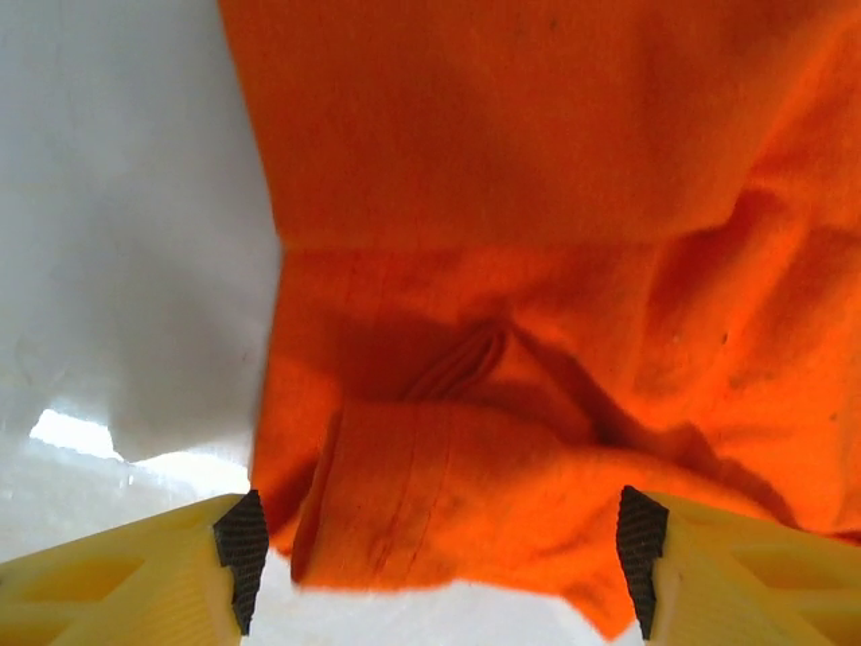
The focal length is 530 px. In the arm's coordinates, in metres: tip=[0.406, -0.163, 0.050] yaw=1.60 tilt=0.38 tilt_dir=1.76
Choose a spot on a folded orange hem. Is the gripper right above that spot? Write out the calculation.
Folded orange hem: at (444, 498)
Spot straight below the gripper: (435, 511)
Error right in the image ≈ 0.002 m
Error up in the image ≈ 0.001 m
Image right, in the arm's axes = (cos(yaw), sin(yaw)) = (cos(1.60), sin(1.60)) = (-0.029, 1.000)
Image up, in the arm's axes = (-sin(yaw), cos(yaw)) = (-1.000, -0.029)
Move = error right * image right + error up * image up = 0.002 * (-0.029, 1.000) + 0.001 * (-1.000, -0.029) = (-0.001, 0.002) m
New position = tip + move = (0.406, -0.163) + (-0.001, 0.002) = (0.405, -0.161) m
Distance to move = sqrt((-0.001)^2 + 0.002^2) = 0.002 m
Lined up (within 0.02 m)? 0.002 < 0.02, so yes
